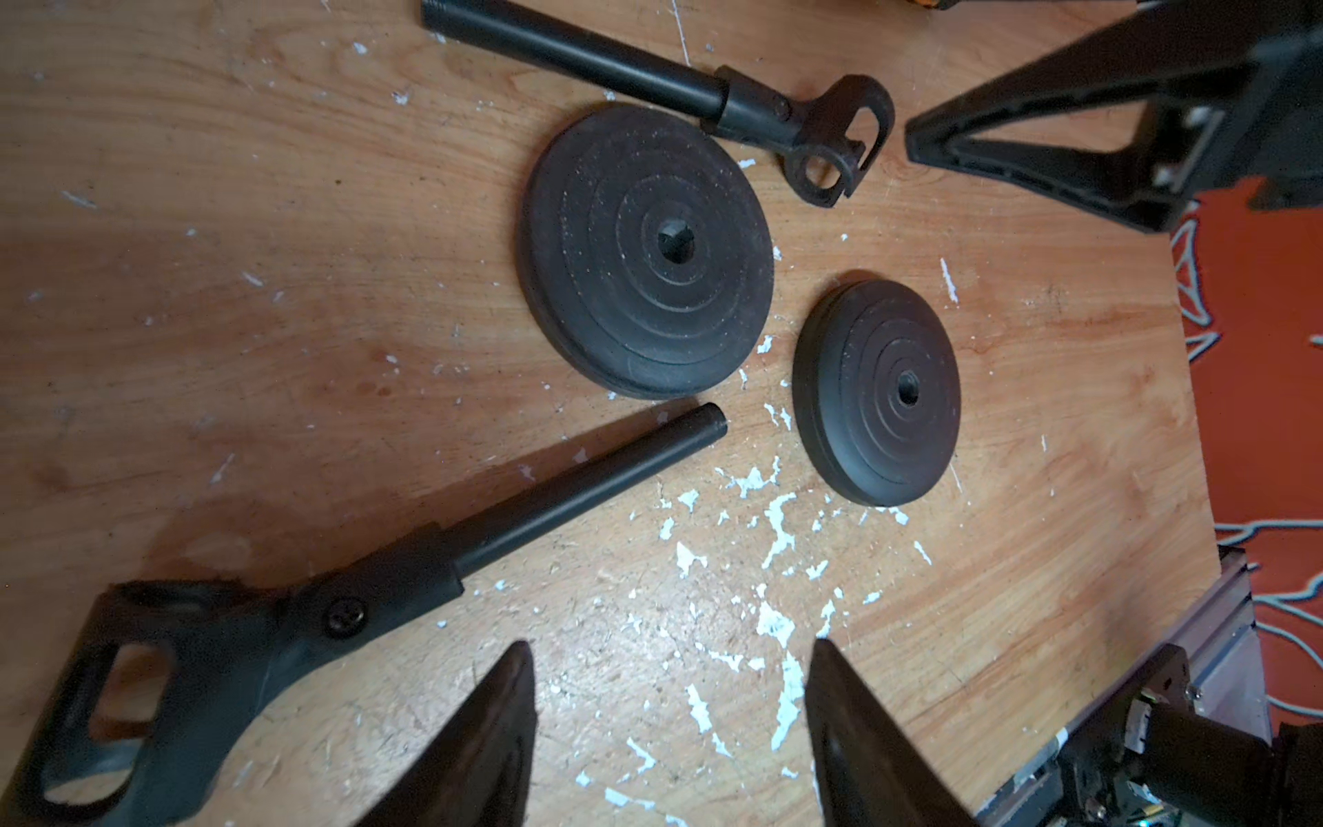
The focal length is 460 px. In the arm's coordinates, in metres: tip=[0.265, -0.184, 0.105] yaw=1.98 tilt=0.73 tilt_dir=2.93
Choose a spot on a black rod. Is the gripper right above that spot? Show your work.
Black rod: at (535, 512)
Spot straight below the gripper: (558, 568)
Offset right in the picture ≈ -0.012 m
Offset up in the picture ≈ 0.022 m
Picture right, in the arm's axes = (cos(yaw), sin(yaw)) = (cos(1.98), sin(1.98)) = (-0.398, 0.917)
Picture up, in the arm's axes = (-sin(yaw), cos(yaw)) = (-0.917, -0.398)
Move = offset right × picture right + offset up × picture up = -0.012 × (-0.398, 0.917) + 0.022 × (-0.917, -0.398) = (-0.015, -0.020) m
New position = tip + move = (0.265, -0.184) + (-0.015, -0.020) = (0.250, -0.204) m
Length of the move = √((-0.015)² + (-0.020)²) = 0.025 m
Lined up (within 0.02 m)? 0.025 ≥ 0.02, so no
